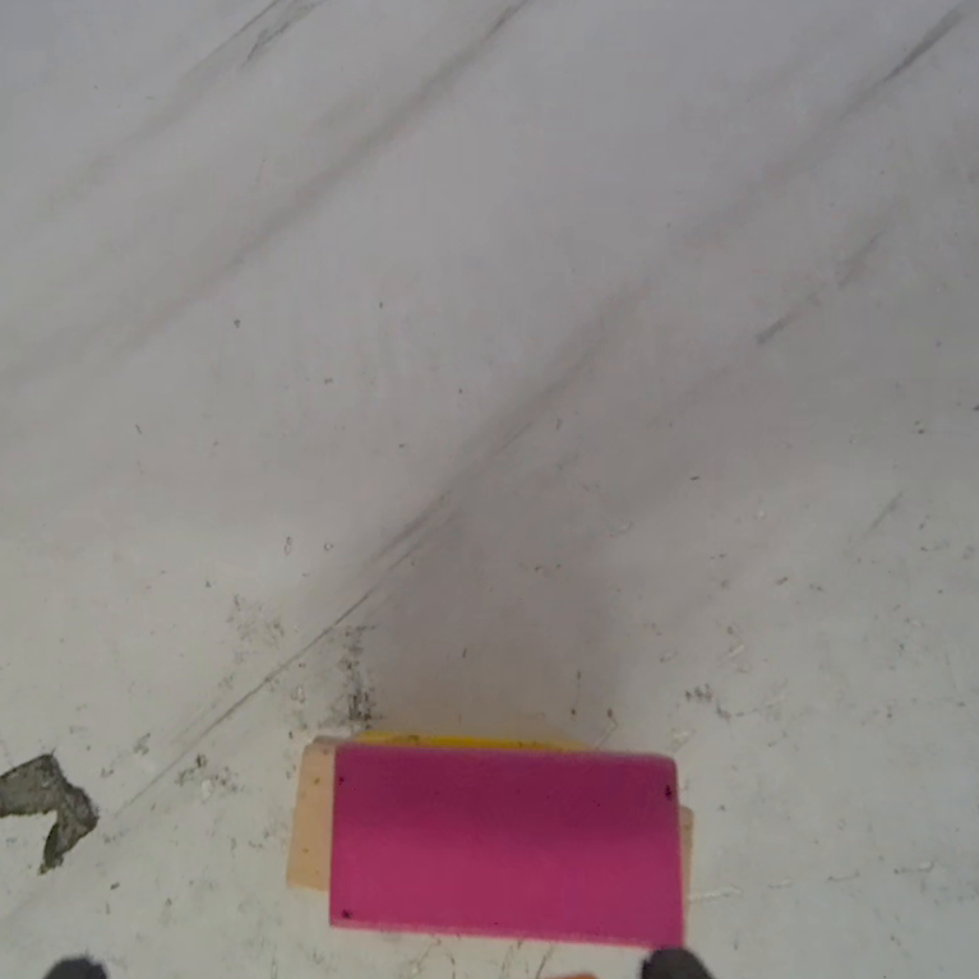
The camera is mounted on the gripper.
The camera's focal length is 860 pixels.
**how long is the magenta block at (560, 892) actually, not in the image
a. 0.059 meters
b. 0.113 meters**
a

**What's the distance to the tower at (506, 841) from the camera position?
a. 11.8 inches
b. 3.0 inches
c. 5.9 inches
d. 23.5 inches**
c

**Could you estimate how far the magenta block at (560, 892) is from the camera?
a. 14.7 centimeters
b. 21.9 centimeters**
a

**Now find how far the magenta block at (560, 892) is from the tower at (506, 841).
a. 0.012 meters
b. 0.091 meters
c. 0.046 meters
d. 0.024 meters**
a

